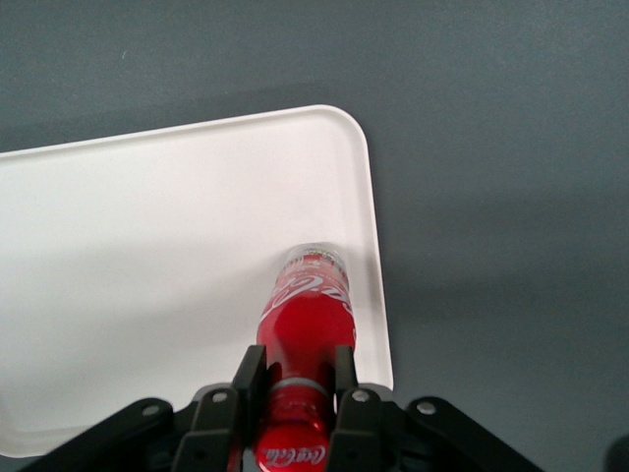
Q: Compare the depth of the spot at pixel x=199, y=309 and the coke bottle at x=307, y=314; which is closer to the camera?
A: the coke bottle at x=307, y=314
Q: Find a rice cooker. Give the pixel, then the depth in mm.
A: I can't see the rice cooker here.
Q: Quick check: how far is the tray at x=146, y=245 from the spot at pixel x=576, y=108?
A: about 352 mm
